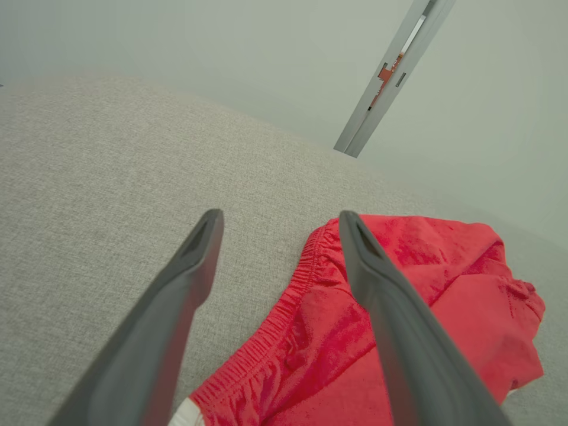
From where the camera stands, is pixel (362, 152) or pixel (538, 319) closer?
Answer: Should be pixel (538, 319).
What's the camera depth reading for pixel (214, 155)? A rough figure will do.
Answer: Roughly 0.31 metres.
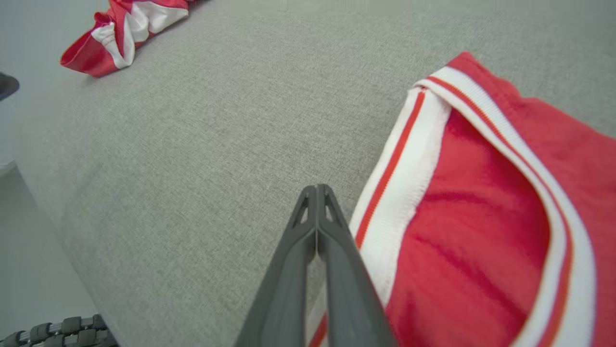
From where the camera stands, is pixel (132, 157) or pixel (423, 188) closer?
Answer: Should be pixel (423, 188).
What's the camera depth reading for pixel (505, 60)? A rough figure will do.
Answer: Roughly 0.17 metres.
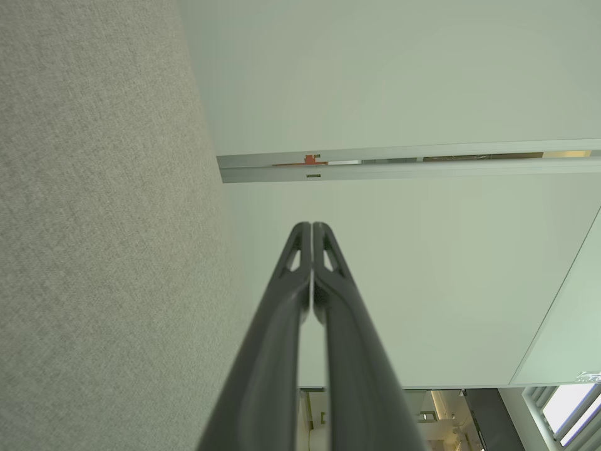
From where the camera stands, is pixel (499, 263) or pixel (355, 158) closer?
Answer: Should be pixel (355, 158).
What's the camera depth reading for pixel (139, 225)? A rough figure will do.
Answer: Roughly 0.23 metres.
